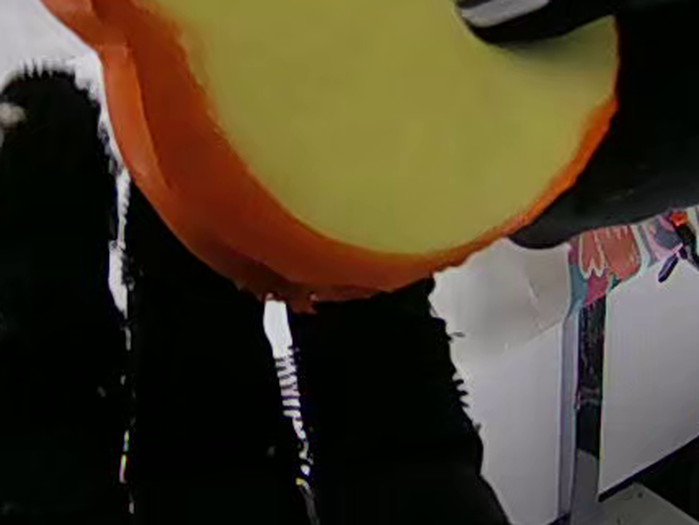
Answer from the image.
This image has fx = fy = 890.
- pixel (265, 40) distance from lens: 9.8 cm
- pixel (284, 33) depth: 10.0 cm
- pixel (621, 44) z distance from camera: 15.7 cm
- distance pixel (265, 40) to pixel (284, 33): 0.3 cm
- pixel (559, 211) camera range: 16.1 cm
